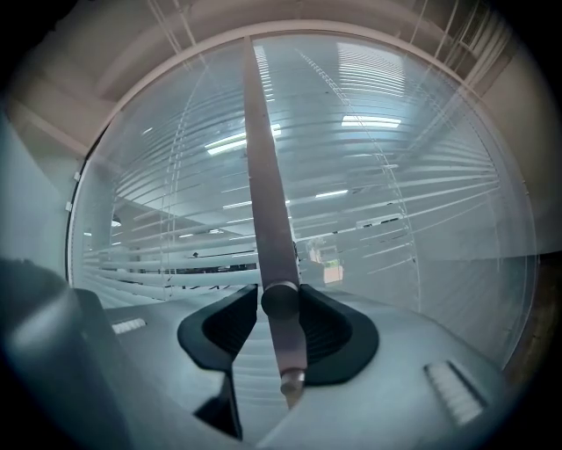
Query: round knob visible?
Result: Yep.
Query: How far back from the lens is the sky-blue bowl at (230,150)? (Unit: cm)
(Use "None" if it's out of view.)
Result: None
